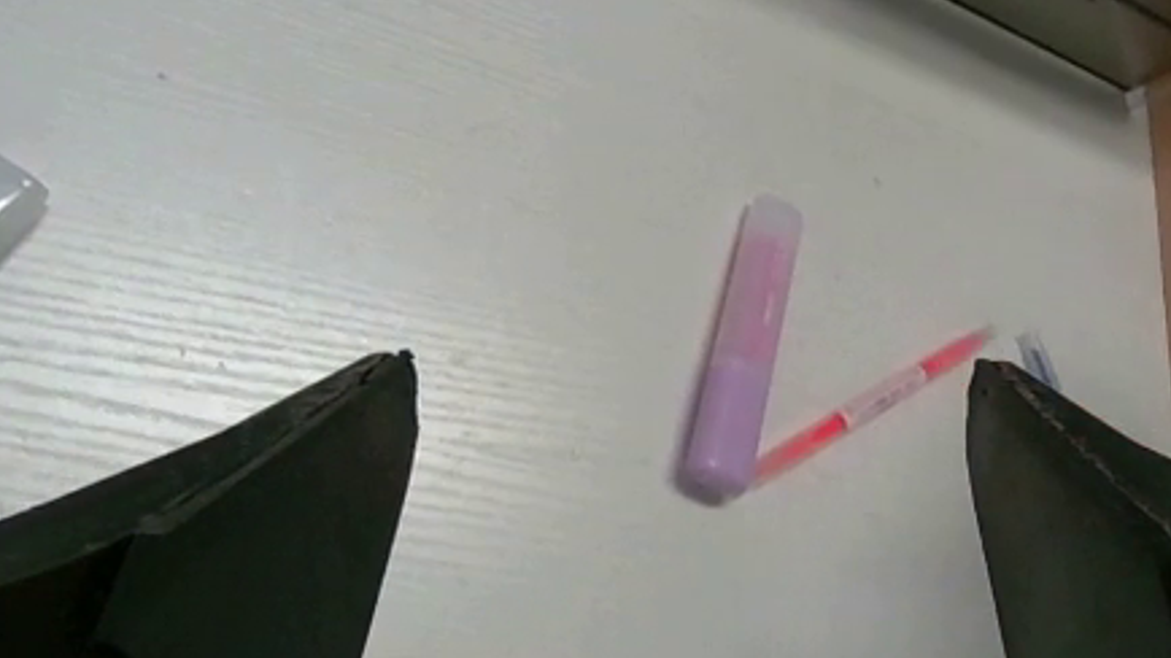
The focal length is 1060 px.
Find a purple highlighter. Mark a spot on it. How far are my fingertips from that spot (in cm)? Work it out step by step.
Where the fingertips would meet: at (686, 383), depth ≈ 14.9 cm
Purple highlighter: at (719, 470), depth ≈ 35.7 cm
Forward = object depth - fingertip depth = 35.7 - 14.9 = 20.8 cm
Right of the fingertips ≈ 0.4 cm
Down from the fingertips ≈ 5.3 cm
Total distance = sqrt(forward^2 + right^2 + down^2) = sqrt(20.8^2 + 0.4^2 + 5.3^2) = 21.5 cm
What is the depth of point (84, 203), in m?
0.296
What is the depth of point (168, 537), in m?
0.085
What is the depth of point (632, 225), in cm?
38.9
